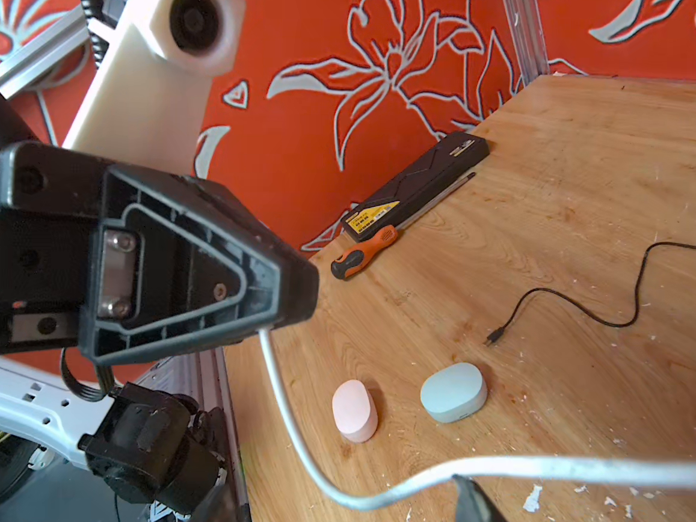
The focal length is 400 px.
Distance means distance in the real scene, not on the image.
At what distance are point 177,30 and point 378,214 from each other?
1.666 feet

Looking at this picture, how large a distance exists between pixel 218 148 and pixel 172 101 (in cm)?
51.2

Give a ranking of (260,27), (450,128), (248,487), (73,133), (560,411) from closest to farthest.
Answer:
(73,133) → (560,411) → (248,487) → (260,27) → (450,128)

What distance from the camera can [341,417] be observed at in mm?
403

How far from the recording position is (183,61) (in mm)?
148

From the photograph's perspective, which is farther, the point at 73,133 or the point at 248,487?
the point at 248,487

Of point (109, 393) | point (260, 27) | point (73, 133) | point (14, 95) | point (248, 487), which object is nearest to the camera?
point (73, 133)

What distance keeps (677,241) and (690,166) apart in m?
0.11

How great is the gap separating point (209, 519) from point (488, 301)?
1.357 ft

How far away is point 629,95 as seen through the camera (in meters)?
0.58

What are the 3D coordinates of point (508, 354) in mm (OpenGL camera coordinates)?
(156, -85, -391)

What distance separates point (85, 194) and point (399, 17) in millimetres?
655

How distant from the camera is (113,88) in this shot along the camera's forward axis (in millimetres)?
143

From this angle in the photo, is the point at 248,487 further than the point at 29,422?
Yes

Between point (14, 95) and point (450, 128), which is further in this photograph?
point (450, 128)

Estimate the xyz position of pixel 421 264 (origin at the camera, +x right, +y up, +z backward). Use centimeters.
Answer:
(10.0, -0.5, -54.7)

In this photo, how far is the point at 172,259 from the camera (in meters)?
0.15

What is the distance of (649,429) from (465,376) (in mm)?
137

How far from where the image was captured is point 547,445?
1.042ft

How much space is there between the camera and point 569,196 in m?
0.50

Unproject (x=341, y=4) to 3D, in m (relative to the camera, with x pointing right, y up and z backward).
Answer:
(-0.009, 0.363, -0.627)

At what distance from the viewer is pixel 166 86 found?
0.15 metres

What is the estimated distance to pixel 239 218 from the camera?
0.461ft
